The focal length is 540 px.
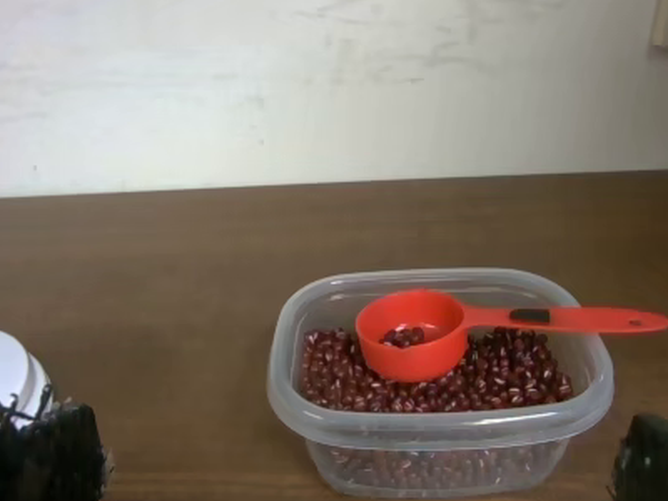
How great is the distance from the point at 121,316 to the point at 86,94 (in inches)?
11.33

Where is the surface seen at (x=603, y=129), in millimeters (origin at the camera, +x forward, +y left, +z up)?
(587, -304, 136)

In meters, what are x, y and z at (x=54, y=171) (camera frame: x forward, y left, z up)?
(0.630, 0.316, 0.090)

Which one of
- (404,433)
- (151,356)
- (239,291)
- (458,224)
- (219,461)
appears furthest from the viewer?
(458,224)

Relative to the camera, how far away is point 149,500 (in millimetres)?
287

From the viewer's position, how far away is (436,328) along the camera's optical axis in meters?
0.303

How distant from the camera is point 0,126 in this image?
1.988 ft

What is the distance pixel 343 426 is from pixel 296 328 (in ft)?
0.246

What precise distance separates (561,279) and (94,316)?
0.370 metres

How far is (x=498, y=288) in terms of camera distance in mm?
309

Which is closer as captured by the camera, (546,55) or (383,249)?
(383,249)

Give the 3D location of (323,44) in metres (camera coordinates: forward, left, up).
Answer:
(0.555, 0.011, 0.213)

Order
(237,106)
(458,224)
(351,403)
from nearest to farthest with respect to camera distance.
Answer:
(351,403) < (458,224) < (237,106)

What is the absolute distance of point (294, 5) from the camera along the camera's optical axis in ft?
1.765

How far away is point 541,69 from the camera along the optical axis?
22.01 inches

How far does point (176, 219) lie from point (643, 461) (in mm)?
530

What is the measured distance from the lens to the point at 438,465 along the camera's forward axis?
24.8cm

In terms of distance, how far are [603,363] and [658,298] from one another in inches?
7.94

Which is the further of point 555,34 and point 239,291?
point 555,34

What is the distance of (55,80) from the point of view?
58.0cm

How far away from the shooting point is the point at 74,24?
1.813 ft

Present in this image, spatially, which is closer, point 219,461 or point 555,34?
point 219,461

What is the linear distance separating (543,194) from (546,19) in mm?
180
